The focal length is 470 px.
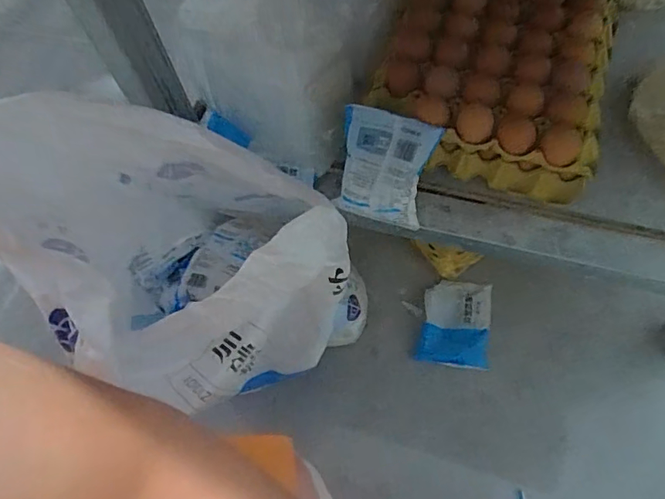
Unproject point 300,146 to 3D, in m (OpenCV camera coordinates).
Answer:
(-0.039, -0.128, 0.596)

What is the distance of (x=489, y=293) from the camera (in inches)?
30.49

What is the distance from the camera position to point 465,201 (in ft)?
2.017

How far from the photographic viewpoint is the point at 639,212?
0.569m

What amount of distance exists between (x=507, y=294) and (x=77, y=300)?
2.039ft

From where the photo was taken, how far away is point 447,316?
75.8 centimetres

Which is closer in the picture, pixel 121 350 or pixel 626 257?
pixel 121 350

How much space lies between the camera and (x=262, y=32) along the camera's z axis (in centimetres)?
50.9

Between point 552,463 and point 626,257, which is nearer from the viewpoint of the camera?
point 626,257

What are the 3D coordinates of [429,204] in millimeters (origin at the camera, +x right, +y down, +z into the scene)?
(128, -59, 618)

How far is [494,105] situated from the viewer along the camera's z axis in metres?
0.550

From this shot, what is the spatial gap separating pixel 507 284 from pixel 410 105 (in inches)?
14.84

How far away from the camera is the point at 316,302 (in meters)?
0.456

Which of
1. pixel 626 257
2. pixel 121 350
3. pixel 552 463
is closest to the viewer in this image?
pixel 121 350

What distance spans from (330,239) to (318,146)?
259 mm

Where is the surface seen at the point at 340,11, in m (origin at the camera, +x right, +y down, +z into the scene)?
(0.009, -0.250, 0.499)

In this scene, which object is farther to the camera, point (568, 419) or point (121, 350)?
point (568, 419)

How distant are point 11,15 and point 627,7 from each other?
56.90 inches

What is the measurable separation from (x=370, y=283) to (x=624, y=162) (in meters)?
0.428

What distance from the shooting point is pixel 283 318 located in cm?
45.8

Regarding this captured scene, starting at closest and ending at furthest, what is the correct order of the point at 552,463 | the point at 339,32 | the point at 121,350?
the point at 121,350 < the point at 339,32 < the point at 552,463

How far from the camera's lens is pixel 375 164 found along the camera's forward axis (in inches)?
22.83

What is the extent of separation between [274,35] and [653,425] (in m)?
0.744
